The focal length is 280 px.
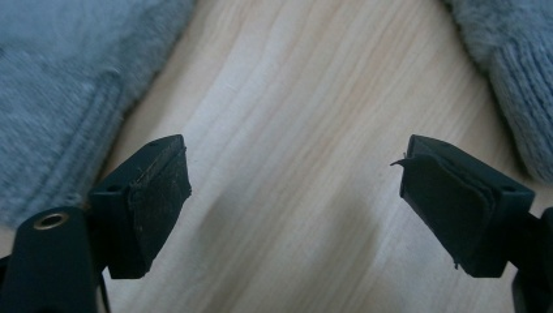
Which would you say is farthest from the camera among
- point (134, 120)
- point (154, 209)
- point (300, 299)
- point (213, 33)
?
point (213, 33)

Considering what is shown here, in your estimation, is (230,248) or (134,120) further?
(134,120)

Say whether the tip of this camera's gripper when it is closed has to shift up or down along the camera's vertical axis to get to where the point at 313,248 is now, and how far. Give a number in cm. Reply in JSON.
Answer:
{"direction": "down", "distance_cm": 3.5}

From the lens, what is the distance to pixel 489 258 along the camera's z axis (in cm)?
6.8

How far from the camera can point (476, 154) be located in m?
0.129

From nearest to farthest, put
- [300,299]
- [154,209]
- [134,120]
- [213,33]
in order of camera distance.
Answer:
[154,209] → [300,299] → [134,120] → [213,33]

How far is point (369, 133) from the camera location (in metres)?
0.132

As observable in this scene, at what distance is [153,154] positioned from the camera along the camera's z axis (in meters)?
0.083

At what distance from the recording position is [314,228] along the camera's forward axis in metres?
0.116

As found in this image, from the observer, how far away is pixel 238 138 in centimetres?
12.9

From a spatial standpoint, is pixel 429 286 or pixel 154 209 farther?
pixel 429 286

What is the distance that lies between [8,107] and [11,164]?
2.1 cm

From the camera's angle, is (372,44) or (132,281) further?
(372,44)

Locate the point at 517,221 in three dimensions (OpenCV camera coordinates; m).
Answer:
(0.054, 0.015, 0.063)

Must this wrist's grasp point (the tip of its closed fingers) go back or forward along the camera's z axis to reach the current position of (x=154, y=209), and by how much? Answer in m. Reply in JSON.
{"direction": "back", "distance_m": 0.035}

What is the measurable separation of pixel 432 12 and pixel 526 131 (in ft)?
0.282

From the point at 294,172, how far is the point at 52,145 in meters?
0.093

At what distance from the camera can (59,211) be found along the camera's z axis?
0.213 feet

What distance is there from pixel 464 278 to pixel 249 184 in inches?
3.66

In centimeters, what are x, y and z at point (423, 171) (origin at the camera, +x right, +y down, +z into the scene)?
(4.6, 0.5, 8.8)

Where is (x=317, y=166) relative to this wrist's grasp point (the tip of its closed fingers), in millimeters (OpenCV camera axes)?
(8, 2, 14)

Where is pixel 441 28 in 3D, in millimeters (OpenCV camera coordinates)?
(93, -72, 158)

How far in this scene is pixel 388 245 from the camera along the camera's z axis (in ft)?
0.372

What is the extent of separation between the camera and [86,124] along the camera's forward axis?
10.8 centimetres

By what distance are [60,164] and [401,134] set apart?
14.2 centimetres

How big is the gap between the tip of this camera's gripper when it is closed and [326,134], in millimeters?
26

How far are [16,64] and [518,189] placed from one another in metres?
0.165
